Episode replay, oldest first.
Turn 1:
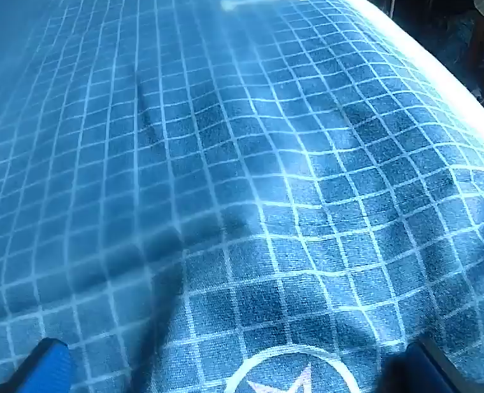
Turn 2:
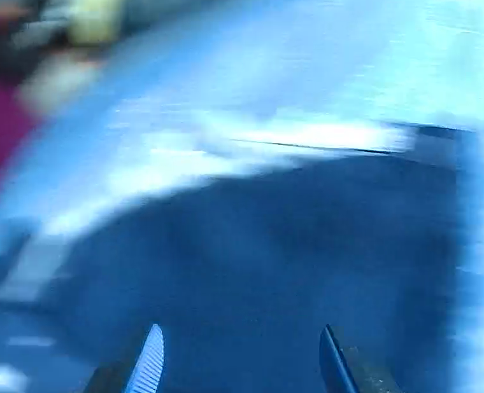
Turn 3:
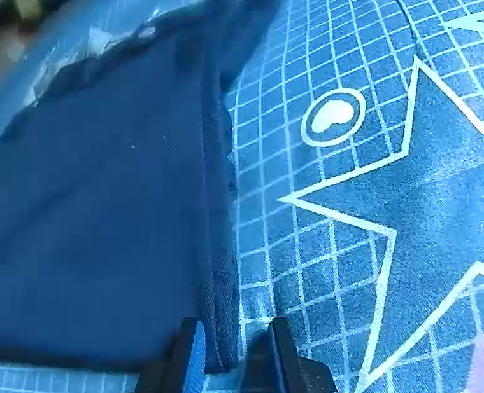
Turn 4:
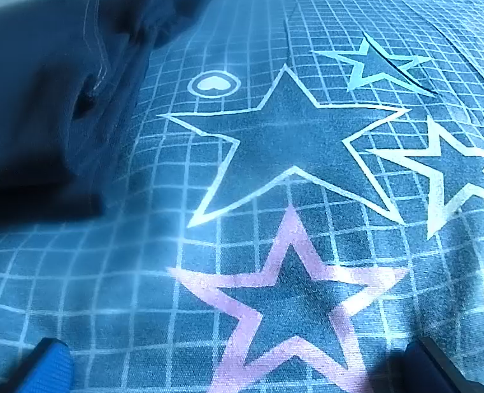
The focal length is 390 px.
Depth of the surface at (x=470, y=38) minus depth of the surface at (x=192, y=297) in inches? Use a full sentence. The difference in camera distance, the surface at (x=470, y=38) minus the surface at (x=192, y=297), is 5.3 in.
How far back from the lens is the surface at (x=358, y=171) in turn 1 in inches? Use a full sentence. Along the camera's viewing axis, the surface at (x=358, y=171) in turn 1 is 8.5 in out.
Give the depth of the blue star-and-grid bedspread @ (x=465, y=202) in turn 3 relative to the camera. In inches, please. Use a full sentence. The z-distance from the camera to the blue star-and-grid bedspread @ (x=465, y=202) in turn 3 is 3.9 in.
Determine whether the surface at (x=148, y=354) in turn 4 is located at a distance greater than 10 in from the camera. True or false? False
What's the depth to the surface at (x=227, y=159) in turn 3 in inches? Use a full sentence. From the look of it, the surface at (x=227, y=159) in turn 3 is 6.6 in from the camera.
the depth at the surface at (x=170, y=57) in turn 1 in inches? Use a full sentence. The range from the camera to the surface at (x=170, y=57) in turn 1 is 11.5 in.
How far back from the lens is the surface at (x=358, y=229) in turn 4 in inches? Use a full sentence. Relative to the camera, the surface at (x=358, y=229) in turn 4 sits at a depth of 5.3 in.
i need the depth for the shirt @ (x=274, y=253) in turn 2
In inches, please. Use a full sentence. The shirt @ (x=274, y=253) in turn 2 has a depth from the camera of 10.2 in.
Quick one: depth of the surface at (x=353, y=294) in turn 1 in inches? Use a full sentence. Along the camera's viewing axis, the surface at (x=353, y=294) in turn 1 is 6.4 in out.
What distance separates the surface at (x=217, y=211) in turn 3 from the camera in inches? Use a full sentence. Measured from the camera, the surface at (x=217, y=211) in turn 3 is 6.1 in away.
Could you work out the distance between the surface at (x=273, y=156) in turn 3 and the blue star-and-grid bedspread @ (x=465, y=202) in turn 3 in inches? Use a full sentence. Measured point to point, the surface at (x=273, y=156) in turn 3 and the blue star-and-grid bedspread @ (x=465, y=202) in turn 3 are 3.1 in apart.
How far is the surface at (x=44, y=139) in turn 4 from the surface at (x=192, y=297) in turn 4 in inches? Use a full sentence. The distance of the surface at (x=44, y=139) in turn 4 from the surface at (x=192, y=297) in turn 4 is about 3.1 in.
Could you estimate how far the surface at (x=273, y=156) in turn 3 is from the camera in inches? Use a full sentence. The range from the camera to the surface at (x=273, y=156) in turn 3 is 6.1 in.
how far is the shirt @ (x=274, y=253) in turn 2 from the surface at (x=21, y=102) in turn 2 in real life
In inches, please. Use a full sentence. Between the surface at (x=21, y=102) in turn 2 and the shirt @ (x=274, y=253) in turn 2, the distance is 43.6 in.
